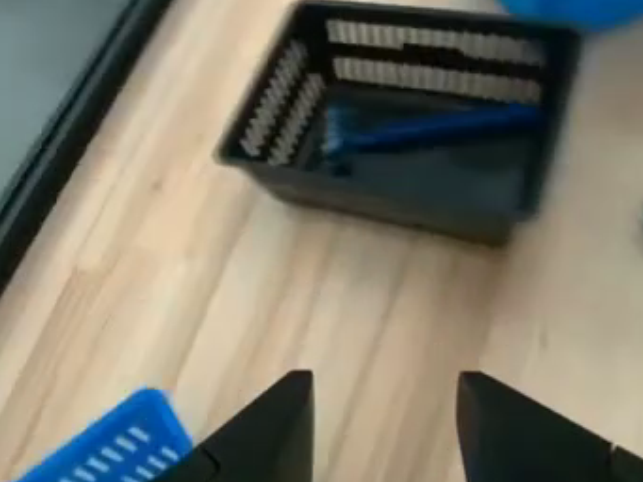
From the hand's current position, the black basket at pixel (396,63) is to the right.
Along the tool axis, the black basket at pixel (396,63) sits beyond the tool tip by 10.4 inches.
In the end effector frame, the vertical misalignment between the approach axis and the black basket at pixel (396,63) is 2.5 inches up.
